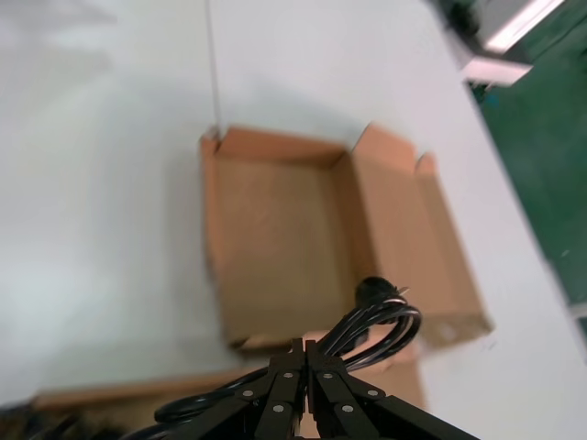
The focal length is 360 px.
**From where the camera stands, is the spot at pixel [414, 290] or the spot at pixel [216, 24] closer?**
The spot at pixel [414, 290].

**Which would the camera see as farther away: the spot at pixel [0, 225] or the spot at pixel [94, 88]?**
The spot at pixel [94, 88].

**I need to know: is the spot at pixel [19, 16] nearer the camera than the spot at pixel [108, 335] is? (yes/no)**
No.

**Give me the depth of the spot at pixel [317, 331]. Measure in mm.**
About 417 mm.

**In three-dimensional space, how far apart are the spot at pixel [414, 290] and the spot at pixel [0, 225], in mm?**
About 454 mm.

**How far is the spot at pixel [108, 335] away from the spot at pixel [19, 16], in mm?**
About 402 mm.

